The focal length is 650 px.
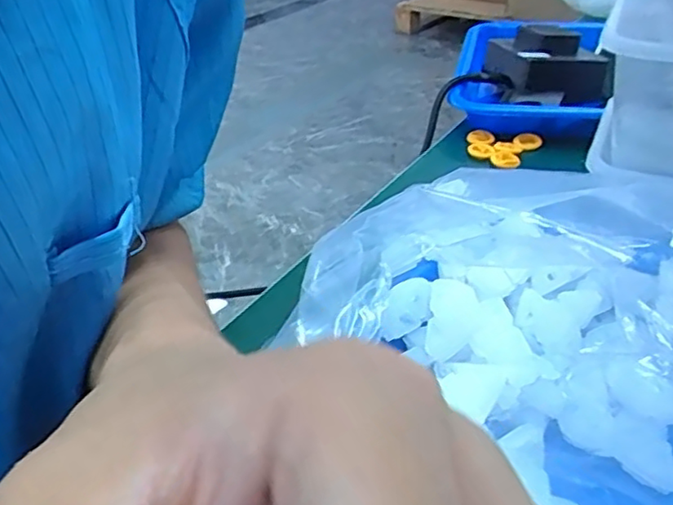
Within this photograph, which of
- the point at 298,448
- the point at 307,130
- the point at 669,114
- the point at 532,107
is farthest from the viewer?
the point at 307,130

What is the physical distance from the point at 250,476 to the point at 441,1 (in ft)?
9.26

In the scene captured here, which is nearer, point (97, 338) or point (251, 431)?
point (251, 431)

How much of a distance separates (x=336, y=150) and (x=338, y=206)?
0.29m

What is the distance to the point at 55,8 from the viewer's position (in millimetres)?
165

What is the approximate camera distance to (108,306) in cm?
21.8

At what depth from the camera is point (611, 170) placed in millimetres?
295

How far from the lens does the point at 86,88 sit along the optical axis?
0.580 ft

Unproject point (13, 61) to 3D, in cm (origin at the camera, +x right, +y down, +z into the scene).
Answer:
(-8.1, -4.8, 16.0)

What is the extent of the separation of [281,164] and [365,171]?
0.27 meters

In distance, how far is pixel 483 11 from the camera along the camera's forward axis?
7.874ft

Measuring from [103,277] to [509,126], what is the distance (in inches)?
13.72

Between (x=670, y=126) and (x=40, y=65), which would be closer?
(x=40, y=65)

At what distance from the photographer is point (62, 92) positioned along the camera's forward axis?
17.0cm

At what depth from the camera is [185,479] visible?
98mm

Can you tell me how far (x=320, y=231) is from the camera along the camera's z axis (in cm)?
164.2

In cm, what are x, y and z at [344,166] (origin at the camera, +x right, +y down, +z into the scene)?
(2.4, -25.7, 191.8)

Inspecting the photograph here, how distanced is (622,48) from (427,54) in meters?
2.60

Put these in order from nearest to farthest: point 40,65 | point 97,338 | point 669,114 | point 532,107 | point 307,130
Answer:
point 40,65, point 97,338, point 669,114, point 532,107, point 307,130

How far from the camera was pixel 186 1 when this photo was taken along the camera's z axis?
0.748 feet

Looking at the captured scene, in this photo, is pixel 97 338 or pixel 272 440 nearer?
pixel 272 440

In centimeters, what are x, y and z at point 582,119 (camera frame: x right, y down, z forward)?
(16.6, -8.9, 43.6)
